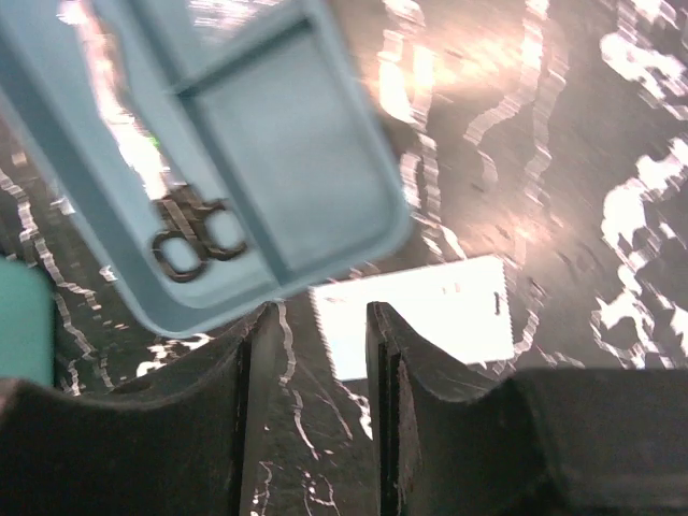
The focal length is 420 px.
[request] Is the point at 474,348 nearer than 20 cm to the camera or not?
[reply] No
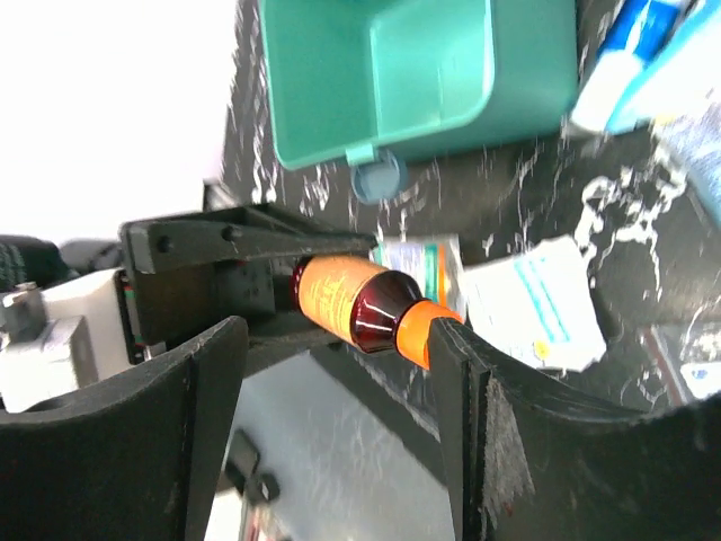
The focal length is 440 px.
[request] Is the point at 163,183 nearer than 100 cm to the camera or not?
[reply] Yes
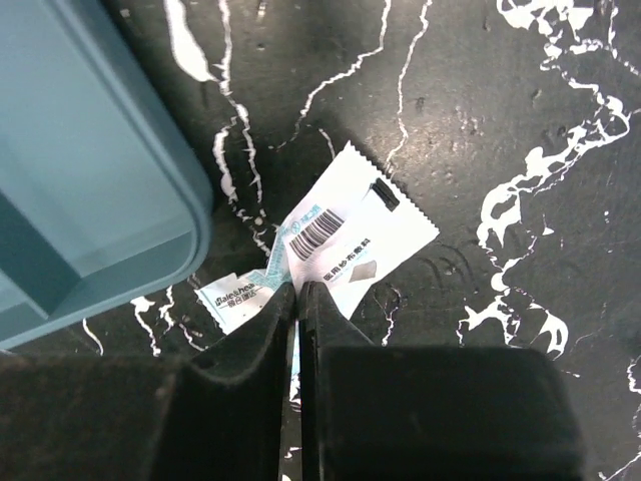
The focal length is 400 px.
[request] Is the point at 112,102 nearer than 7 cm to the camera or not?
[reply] No
